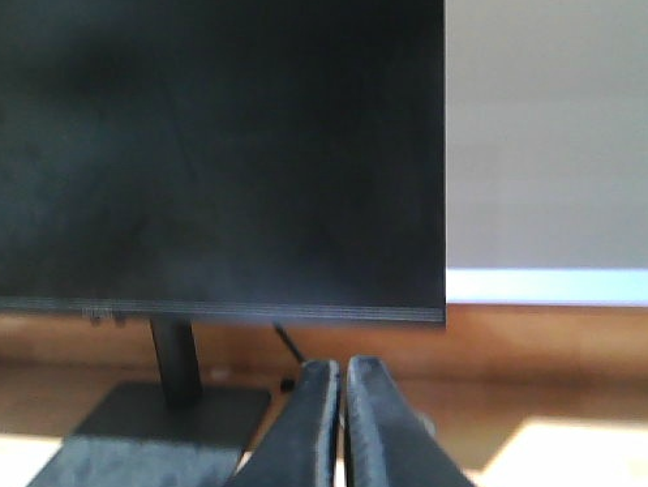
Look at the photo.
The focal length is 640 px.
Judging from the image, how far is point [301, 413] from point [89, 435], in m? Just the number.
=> 0.592
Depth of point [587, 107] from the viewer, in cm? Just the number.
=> 97.6
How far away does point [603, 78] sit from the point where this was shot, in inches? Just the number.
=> 37.7
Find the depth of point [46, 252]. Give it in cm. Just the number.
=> 51.0
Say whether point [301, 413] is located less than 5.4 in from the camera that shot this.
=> yes
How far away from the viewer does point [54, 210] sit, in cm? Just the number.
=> 49.6
